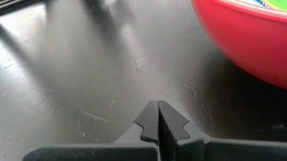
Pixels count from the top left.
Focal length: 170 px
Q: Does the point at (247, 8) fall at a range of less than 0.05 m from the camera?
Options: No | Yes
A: No
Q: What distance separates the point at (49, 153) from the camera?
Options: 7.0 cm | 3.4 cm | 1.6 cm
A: 3.4 cm
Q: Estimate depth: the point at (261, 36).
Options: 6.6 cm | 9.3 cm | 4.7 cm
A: 9.3 cm
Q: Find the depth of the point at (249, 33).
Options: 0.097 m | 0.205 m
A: 0.097 m
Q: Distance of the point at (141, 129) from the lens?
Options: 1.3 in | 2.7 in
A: 2.7 in
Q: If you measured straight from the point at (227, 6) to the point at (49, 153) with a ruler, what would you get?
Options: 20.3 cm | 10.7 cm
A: 10.7 cm
